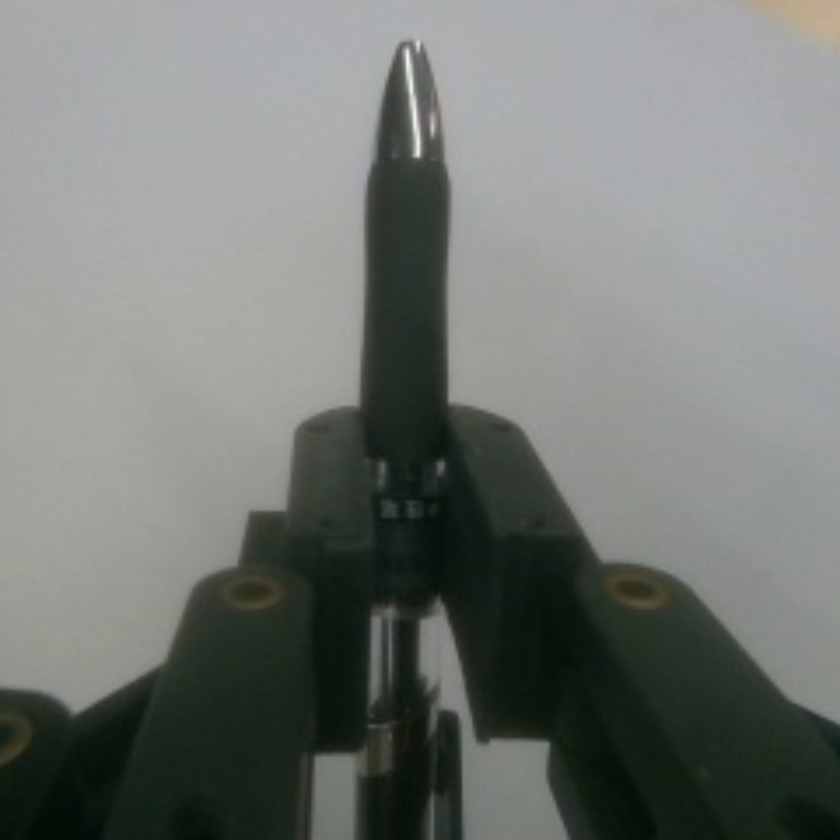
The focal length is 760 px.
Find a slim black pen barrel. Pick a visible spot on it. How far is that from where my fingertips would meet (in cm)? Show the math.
Where the fingertips would meet: pixel (394, 478), depth ~ 11.2 cm
Slim black pen barrel: pixel (404, 365), depth ~ 9.8 cm
Ahead = object depth - fingertip depth = 9.8 - 11.2 = -1.4 cm
Right of the fingertips ~ 0.0 cm
Down from the fingertips ~ -1.6 cm
Distance = sqrt(ahead**2 + right**2 + down**2) = sqrt((-1.4)**2 + 0.0**2 + (-1.6)**2) = 2.1 cm
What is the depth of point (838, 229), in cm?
21.9
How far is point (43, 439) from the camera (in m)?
0.193
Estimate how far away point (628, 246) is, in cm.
21.8
